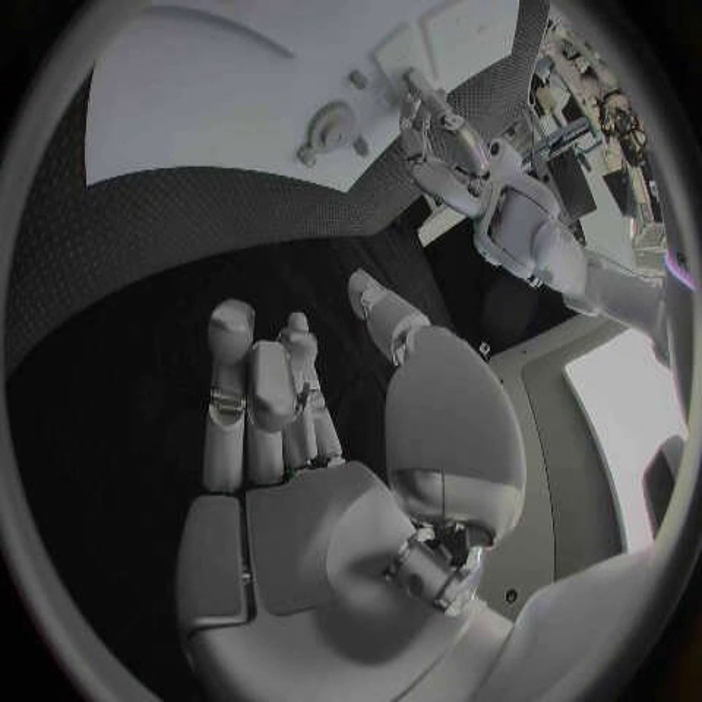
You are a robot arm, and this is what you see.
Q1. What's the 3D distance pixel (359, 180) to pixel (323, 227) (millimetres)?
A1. 132

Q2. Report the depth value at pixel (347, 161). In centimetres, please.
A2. 26.4

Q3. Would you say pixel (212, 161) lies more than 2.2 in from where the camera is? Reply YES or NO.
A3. YES

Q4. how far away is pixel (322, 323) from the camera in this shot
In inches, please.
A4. 30.2

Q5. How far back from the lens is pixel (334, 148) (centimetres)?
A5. 19.4

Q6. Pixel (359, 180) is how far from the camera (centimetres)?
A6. 34.1

